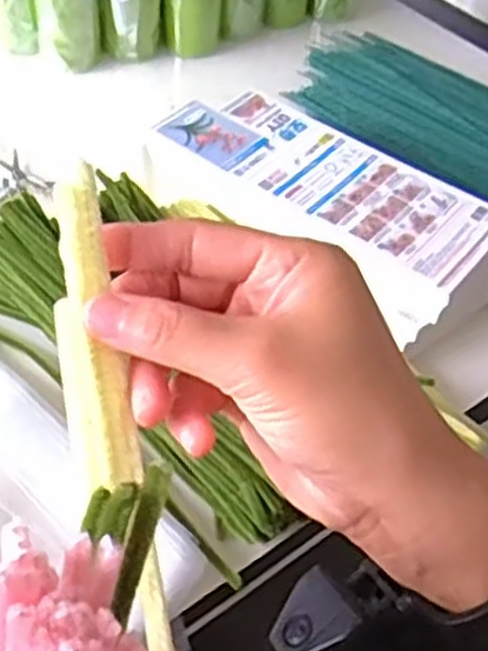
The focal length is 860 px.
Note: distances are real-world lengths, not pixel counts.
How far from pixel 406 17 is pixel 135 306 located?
2.823ft

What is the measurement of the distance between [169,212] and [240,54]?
0.351 metres

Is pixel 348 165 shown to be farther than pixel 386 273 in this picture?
Yes

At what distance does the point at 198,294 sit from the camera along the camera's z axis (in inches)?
10.83

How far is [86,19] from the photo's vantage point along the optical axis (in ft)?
2.806

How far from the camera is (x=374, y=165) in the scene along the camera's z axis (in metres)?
0.709

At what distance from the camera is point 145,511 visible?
23.0cm

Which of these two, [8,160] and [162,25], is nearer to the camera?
[8,160]

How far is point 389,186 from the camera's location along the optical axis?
692 mm

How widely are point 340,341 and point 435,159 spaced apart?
0.593 meters

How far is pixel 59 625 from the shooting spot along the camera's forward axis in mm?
187

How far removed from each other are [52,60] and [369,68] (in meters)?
0.333

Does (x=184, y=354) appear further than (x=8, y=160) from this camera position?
No

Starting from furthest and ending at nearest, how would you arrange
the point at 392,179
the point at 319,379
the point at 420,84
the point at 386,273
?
1. the point at 420,84
2. the point at 392,179
3. the point at 386,273
4. the point at 319,379

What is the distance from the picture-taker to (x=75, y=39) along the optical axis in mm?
863

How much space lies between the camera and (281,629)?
286mm

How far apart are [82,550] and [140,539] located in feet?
0.090

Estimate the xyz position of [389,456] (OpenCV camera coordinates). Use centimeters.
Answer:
(4.0, 3.6, 23.7)

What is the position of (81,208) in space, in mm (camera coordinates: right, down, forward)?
(-48, -34, 250)

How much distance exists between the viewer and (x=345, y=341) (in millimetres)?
241

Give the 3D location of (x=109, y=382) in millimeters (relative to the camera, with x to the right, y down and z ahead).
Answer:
(-40, 17, 253)

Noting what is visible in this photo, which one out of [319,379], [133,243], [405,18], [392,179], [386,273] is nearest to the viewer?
[319,379]

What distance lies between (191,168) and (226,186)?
0.038 m
